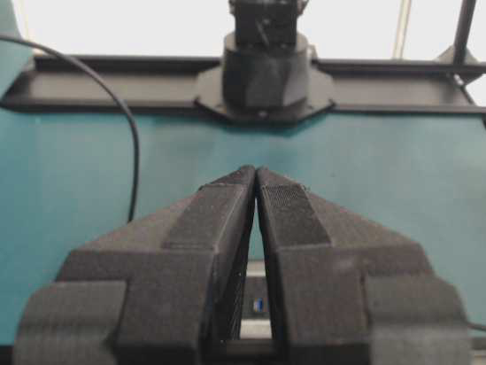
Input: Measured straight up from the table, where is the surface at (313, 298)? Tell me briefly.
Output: Relative to the table, the height of the surface at (313, 298) is 0.320 m.
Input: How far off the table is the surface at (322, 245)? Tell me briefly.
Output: Measured up from the table, the surface at (322, 245) is at 0.318 m.
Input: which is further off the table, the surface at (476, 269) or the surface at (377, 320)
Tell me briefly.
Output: The one that's higher is the surface at (377, 320).
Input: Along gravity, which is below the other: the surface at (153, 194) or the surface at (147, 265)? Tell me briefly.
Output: The one that's lower is the surface at (153, 194).
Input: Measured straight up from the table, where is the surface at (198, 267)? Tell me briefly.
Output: Relative to the table, the height of the surface at (198, 267) is 0.318 m.
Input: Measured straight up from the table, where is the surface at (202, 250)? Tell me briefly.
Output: Relative to the table, the height of the surface at (202, 250) is 0.317 m.
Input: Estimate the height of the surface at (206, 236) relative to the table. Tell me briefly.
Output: Measured up from the table, the surface at (206, 236) is at 0.316 m.
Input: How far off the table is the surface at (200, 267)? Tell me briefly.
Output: The surface at (200, 267) is 0.318 m above the table.
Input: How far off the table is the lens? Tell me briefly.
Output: The lens's height over the table is 0.363 m.
